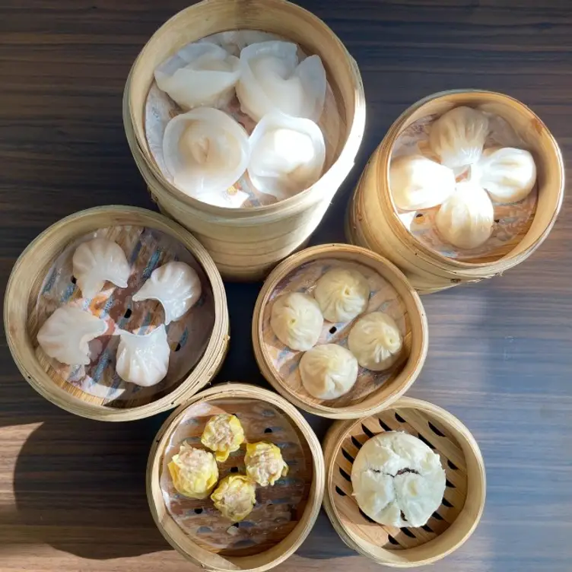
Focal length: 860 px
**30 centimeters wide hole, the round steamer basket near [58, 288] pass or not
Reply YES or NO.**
YES

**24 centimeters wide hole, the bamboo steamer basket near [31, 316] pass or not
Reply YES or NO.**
YES

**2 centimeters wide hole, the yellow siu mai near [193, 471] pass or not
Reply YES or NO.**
NO

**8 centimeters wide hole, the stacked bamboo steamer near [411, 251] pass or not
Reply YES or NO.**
NO

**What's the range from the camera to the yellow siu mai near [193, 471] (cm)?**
67.9 centimeters

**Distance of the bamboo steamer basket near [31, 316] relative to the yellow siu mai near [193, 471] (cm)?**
17.7 centimeters

